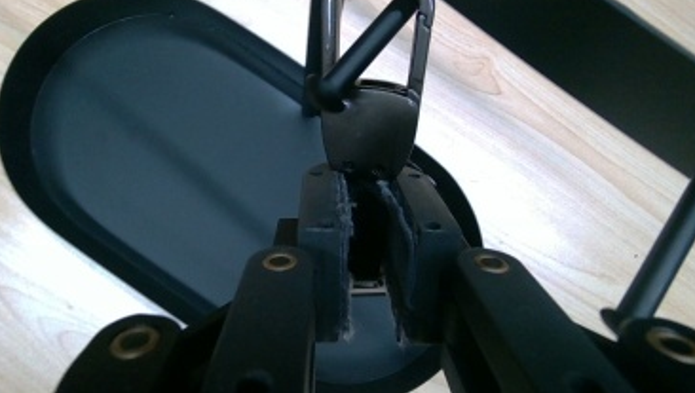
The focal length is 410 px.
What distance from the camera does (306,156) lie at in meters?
0.261

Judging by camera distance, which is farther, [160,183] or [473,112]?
[473,112]

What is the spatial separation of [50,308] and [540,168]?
0.322 metres

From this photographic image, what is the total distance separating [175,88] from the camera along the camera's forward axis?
253mm

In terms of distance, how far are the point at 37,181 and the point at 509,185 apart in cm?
29.8

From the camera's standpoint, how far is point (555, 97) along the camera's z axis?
0.964 feet

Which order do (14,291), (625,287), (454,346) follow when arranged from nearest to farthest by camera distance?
1. (454,346)
2. (14,291)
3. (625,287)

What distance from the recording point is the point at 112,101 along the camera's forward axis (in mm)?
247

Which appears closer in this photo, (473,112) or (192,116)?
(192,116)

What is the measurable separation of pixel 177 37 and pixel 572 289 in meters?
0.307

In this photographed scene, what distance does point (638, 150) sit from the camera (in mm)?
299

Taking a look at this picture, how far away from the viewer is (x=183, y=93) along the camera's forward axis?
0.832 feet

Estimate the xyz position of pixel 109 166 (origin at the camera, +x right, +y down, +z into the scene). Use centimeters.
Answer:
(-14.6, -1.9, 24.5)

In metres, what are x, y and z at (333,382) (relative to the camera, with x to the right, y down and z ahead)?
(-0.009, 0.113, 0.253)

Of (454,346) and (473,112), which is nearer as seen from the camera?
(454,346)

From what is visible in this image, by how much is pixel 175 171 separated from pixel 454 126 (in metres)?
0.184

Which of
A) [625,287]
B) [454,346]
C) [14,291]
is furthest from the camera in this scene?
[625,287]

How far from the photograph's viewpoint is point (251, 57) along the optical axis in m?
0.259

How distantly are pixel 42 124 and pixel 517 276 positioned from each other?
0.280m

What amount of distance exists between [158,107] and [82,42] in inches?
2.47

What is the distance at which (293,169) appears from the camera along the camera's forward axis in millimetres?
260

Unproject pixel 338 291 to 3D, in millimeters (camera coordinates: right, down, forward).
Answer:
(-2, 18, 79)

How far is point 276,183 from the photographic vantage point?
258 millimetres
